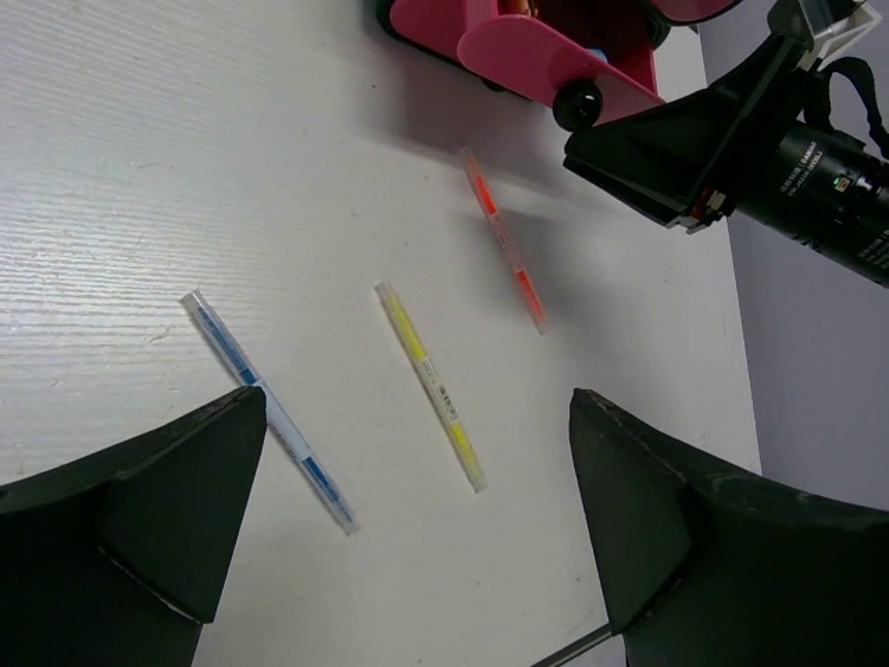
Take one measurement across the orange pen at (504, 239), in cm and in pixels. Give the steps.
True span ≈ 14.9 cm
Endpoints: (462, 148), (544, 326)
Span in pixels = √((544 - 462)² + (326 - 148)²) = 196 px
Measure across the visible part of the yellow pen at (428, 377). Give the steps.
True span ≈ 15.3 cm
Endpoints: (381, 282), (484, 487)
Span in pixels = √((484 - 381)² + (487 - 282)²) = 229 px
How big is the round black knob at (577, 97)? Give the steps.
True span ≈ 3.0 cm
Endpoints: (577, 79), (577, 131)
Span in pixels = 131 - 79 = 52 px
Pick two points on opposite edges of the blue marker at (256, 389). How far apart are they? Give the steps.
True span ≈ 15.3 cm
Endpoints: (188, 293), (356, 528)
Span in pixels = √((356 - 188)² + (528 - 293)²) = 289 px
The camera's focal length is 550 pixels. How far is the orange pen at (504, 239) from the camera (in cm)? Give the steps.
Depth = focal length × true span / span in pixels = 550 × 14.9 / 196 = 41.8 cm
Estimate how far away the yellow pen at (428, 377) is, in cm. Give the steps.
Depth = focal length × true span / span in pixels = 550 × 15.3 / 229 = 36.7 cm
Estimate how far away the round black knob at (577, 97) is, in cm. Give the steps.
Depth = focal length × true span / span in pixels = 550 × 3.0 / 52 = 31.7 cm
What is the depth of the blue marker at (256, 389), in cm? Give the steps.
Depth = focal length × true span / span in pixels = 550 × 15.3 / 289 = 29.1 cm
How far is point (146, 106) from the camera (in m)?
0.261
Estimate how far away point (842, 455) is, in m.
0.651
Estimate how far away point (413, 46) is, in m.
0.382
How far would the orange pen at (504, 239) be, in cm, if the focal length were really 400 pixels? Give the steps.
Depth = focal length × true span / span in pixels = 400 × 14.9 / 196 = 30.4 cm
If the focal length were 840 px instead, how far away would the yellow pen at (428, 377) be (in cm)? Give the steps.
Depth = focal length × true span / span in pixels = 840 × 15.3 / 229 = 56.1 cm
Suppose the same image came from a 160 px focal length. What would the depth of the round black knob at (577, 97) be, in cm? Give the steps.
Depth = focal length × true span / span in pixels = 160 × 3.0 / 52 = 9.2 cm
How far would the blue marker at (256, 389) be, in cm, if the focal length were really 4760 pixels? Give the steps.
Depth = focal length × true span / span in pixels = 4760 × 15.3 / 289 = 252.0 cm
